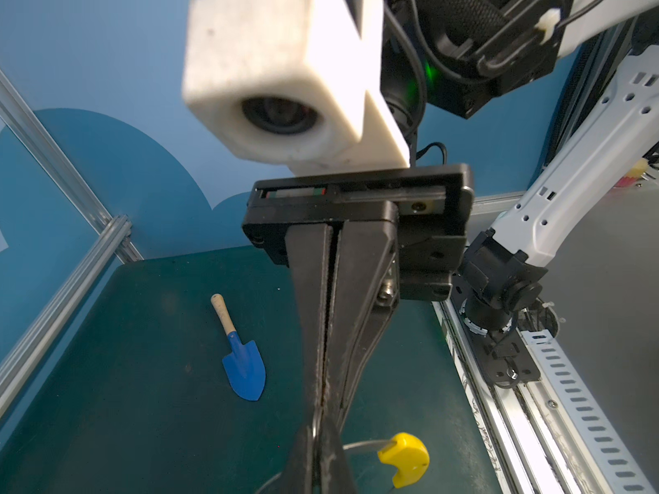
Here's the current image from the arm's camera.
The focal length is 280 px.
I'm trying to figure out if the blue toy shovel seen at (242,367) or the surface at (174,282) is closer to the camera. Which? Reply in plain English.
The nearer to the camera, of the blue toy shovel seen at (242,367) and the surface at (174,282), is the blue toy shovel seen at (242,367).

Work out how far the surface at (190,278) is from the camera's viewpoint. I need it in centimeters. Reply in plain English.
The camera sees the surface at (190,278) at a depth of 60 cm.

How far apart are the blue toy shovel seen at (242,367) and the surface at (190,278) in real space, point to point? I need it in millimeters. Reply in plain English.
The estimated distance from the surface at (190,278) to the blue toy shovel seen at (242,367) is 272 mm.

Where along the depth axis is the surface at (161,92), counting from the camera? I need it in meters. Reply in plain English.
The depth of the surface at (161,92) is 0.50 m.

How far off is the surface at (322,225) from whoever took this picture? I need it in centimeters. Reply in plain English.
In this image, the depth of the surface at (322,225) is roughly 12 cm.

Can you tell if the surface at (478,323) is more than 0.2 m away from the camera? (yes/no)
yes

